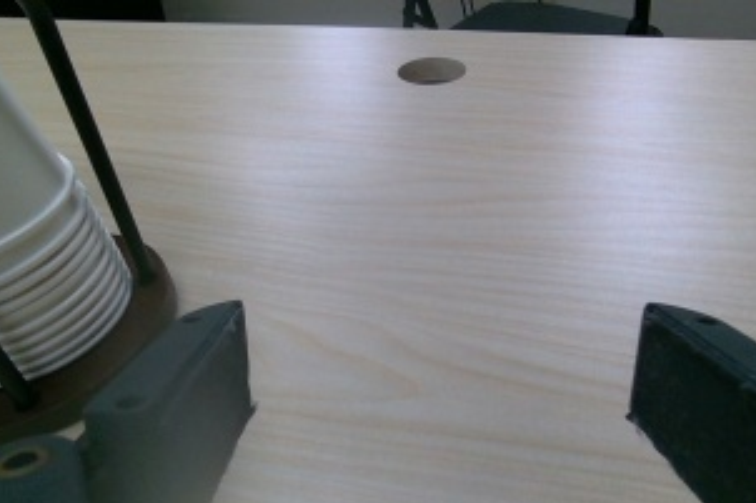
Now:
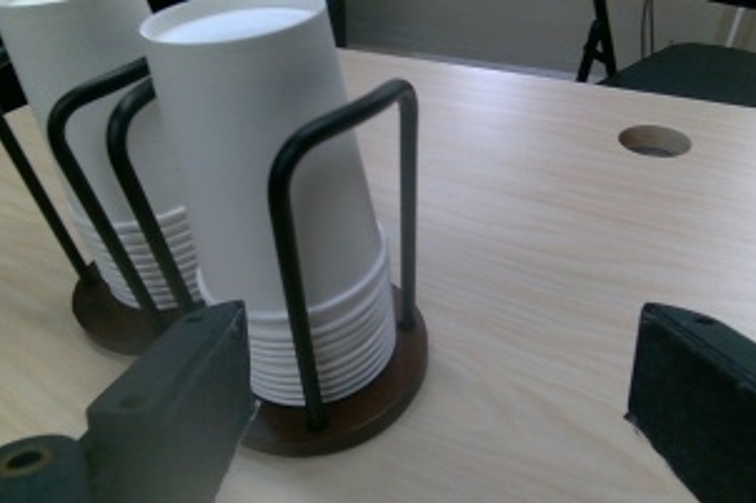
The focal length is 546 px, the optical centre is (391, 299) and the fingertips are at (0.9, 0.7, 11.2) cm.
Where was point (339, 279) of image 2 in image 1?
out of view
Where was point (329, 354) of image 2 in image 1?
[8, 317]
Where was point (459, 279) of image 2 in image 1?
[215, 225]
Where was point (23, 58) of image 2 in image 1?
out of view
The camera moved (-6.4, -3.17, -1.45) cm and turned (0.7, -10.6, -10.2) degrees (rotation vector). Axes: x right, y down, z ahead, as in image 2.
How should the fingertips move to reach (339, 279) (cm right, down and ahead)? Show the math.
Same point in image 1: out of view, so can't triangulate
Depth: about 19.2 cm
Right of the camera = (x - centre x) * depth / focal length = (339 - 391) * 19.2 / 546 = -1.8 cm
Down from the camera = (y - centre y) * depth / focal length = (279 - 299) * 19.2 / 546 = -0.7 cm
Offset = (right, down, depth) - fingertips = (-1.8, -0.7, 19.2) - (0.9, 0.7, 11.2) = (-2.7, -1.4, 8.0) cm
Between the fingers? no
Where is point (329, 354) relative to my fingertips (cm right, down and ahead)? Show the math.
Same point in image 1: (8, 317)
Lens distortion: small
With the camera's turn undone = (8, 317) rotated by (-0.7, 10.6, 10.2) degrees = (144, 269)
Parallax in x = 144 - 329 = -185 px
Pixels from centre = 144 - 391 = -247 px
Depth = (focal length * move right - pixels from centre * move ahead) / parallax = (546 * (-6.4) - (-247) * (-1.45)) / (-185) = (-3494.4 - 358.15) / (-185) = -3852.55 / (-185) = 20.8 cm
Right of the camera = (x - centre x) * depth / focal length = (329 - 391) * 20.8 / 546 = -2.4 cm
Down from the camera = (y - centre y) * depth / focal length = (354 - 299) * 20.8 / 546 = 2.1 cm
Offset = (right, down, depth) - fingertips = (-2.4, 2.1, 20.8) - (0.9, 0.7, 11.2) = (-3.3, 1.4, 9.6) cm
Between the fingers? no
